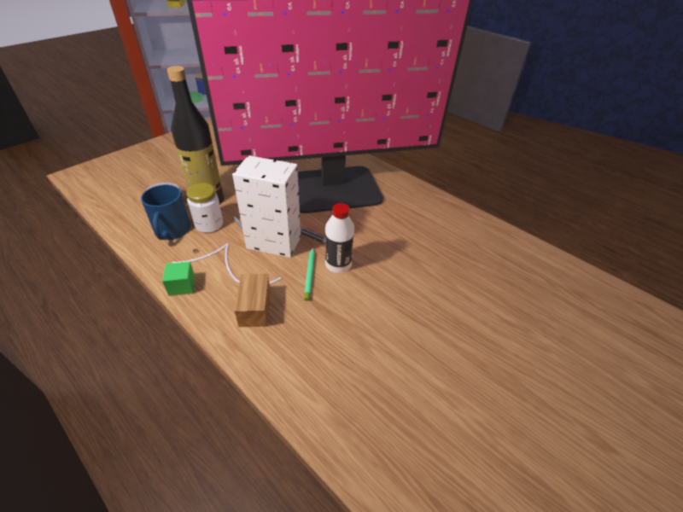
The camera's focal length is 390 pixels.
Say the depth of pixel [588, 447]. In cm, please. 56.1 centimeters
Give me the range from the camera to the bottle seen at [339, 240]. In cm, please. 72.5 centimeters
Pixel [486, 474] vs pixel [574, 311]: is the first one nearer the camera? Answer yes or no. Yes
Measure how far the monitor seen at [328, 84] and the bottle seen at [339, 240] are from each other. In cm, please. 33.2 centimeters
